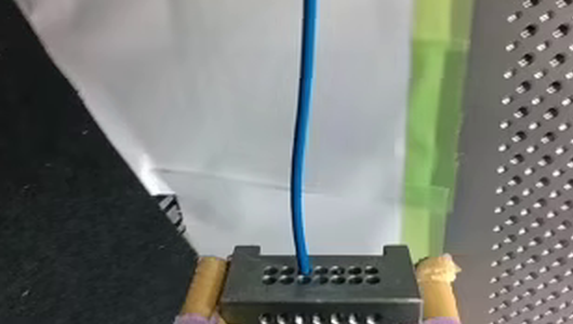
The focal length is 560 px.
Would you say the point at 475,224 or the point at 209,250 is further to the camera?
the point at 209,250

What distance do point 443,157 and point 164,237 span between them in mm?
342

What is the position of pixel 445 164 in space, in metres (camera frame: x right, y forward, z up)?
(0.129, 0.451, -0.002)

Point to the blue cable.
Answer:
(302, 118)

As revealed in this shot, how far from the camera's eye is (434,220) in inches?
19.07

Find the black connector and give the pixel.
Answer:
(319, 300)

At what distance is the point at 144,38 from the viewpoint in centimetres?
51.2

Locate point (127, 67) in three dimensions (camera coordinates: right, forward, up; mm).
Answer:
(-149, 542, 87)

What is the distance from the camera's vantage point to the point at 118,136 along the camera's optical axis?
23.86 inches

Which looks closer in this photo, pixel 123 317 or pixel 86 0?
pixel 86 0

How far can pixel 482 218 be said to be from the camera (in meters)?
0.465

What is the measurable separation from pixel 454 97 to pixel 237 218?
0.919 feet

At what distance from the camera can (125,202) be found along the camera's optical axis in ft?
2.013

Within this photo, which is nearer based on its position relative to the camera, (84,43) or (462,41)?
(462,41)

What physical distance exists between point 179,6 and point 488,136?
0.270 m

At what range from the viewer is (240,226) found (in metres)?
0.604

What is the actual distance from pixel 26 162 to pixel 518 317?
483 millimetres

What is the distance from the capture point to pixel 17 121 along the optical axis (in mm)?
540

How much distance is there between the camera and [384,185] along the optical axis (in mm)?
485
